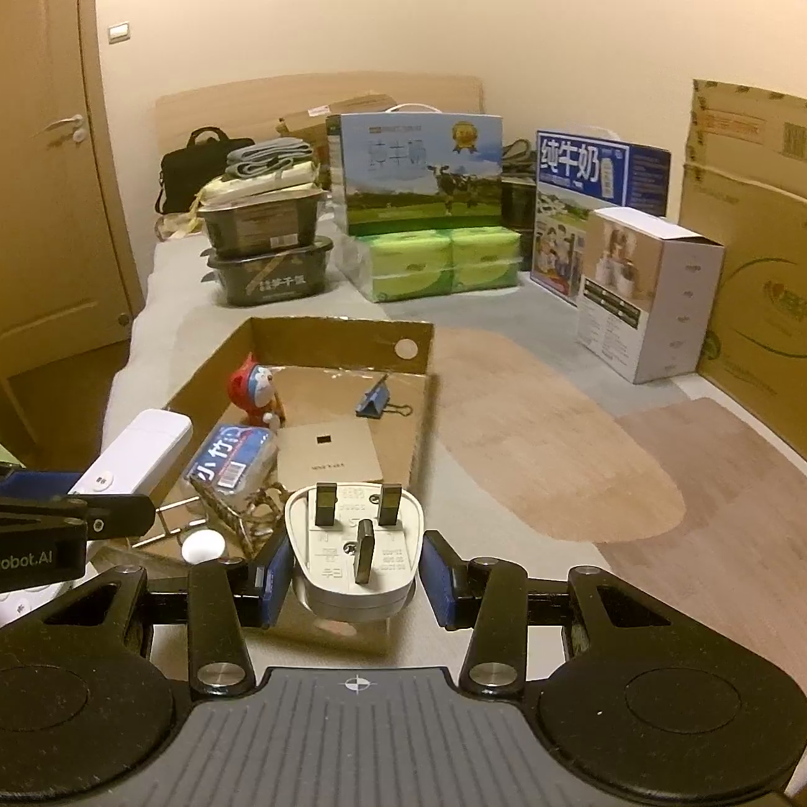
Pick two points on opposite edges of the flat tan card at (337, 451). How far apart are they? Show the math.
Actual span ≈ 8.6 cm
Edge pixels: (277, 459), (375, 447)
Span in the image = √((375 - 277)² + (459 - 447)²) = 99 px
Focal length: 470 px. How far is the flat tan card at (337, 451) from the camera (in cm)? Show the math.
Distance = focal length · actual span / span in the image = 470 · 8.6 / 99 = 40.8 cm
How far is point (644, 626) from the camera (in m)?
0.07
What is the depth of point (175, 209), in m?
1.46
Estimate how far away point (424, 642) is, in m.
0.27
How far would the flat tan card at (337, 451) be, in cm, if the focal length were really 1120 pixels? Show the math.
Distance = focal length · actual span / span in the image = 1120 · 8.6 / 99 = 97.3 cm
